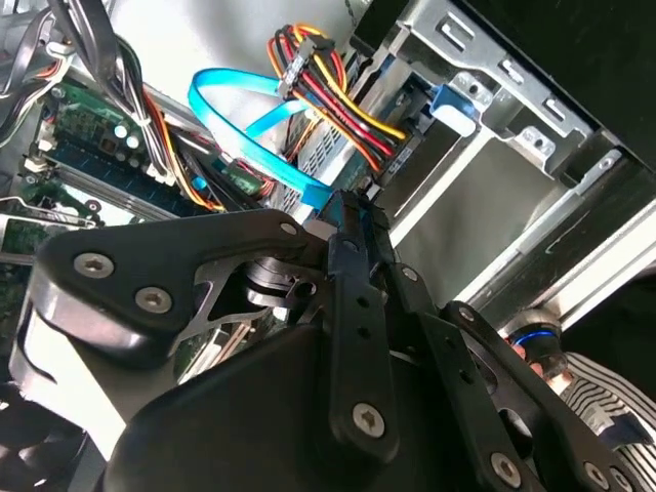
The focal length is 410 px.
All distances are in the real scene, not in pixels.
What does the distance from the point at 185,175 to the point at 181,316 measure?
0.20 m

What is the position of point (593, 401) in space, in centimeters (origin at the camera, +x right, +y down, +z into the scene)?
(46.6, 27.3, 69.9)

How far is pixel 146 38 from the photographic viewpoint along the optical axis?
10.39 inches

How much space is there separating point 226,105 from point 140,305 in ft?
0.82

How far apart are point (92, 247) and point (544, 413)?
0.332ft

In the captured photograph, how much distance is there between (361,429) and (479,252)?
157 millimetres

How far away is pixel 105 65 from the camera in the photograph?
17.9cm

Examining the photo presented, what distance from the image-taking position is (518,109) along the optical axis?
14.6 centimetres

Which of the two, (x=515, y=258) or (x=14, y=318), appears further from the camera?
(x=14, y=318)

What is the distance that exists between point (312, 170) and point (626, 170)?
127mm

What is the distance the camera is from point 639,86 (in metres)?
0.13

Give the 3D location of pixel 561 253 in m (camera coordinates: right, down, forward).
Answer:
(0.096, 0.004, 0.165)

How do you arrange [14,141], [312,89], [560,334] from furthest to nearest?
[560,334] → [14,141] → [312,89]

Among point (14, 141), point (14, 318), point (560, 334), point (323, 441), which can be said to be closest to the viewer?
point (323, 441)

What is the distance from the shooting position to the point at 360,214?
0.483 ft

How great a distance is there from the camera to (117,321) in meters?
0.07

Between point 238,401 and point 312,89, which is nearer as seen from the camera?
point 238,401

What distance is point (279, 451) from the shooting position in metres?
0.06

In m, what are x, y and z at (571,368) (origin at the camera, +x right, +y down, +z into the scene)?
(0.449, 0.227, 0.737)

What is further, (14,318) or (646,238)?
(646,238)

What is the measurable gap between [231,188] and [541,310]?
0.36 meters

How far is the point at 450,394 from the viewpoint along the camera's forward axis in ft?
0.25

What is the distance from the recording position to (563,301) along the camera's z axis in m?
0.43
